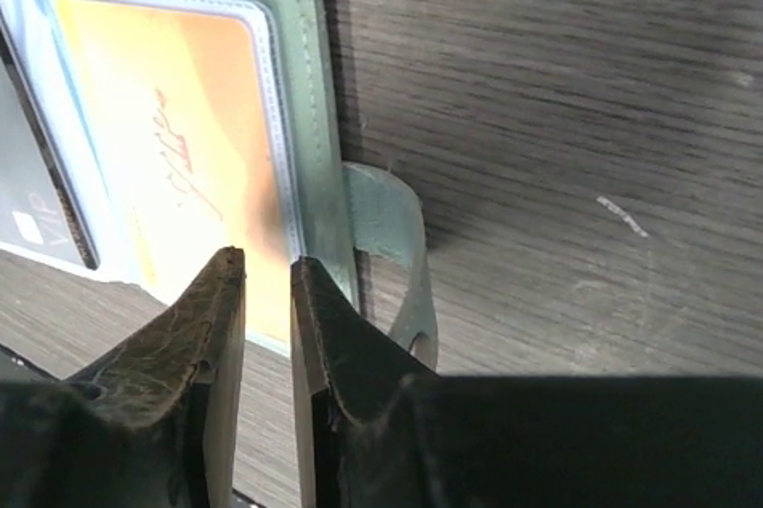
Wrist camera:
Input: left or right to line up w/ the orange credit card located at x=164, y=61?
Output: I'm going with left.
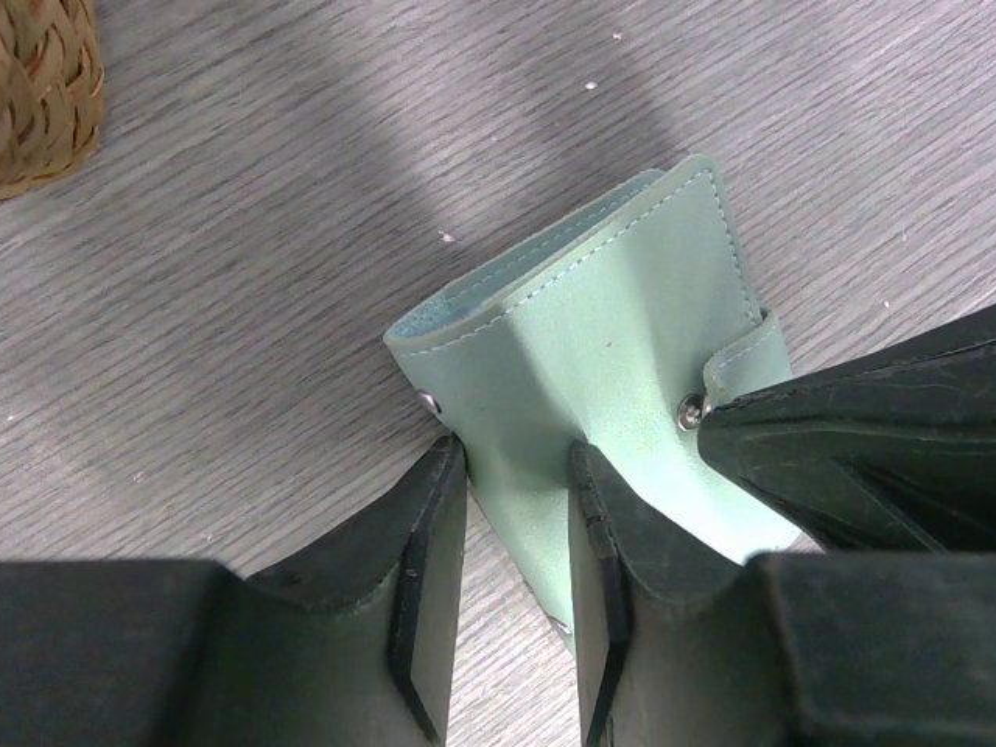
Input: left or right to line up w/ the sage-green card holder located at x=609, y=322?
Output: I'm going with right.
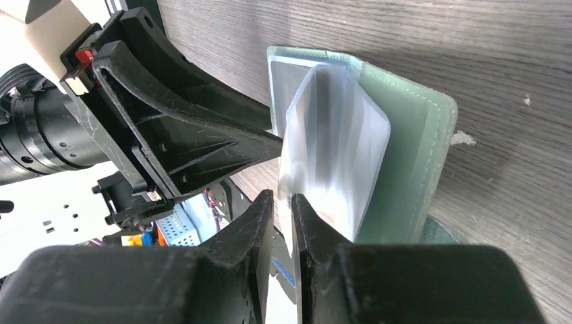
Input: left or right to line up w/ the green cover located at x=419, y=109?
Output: I'm going with right.
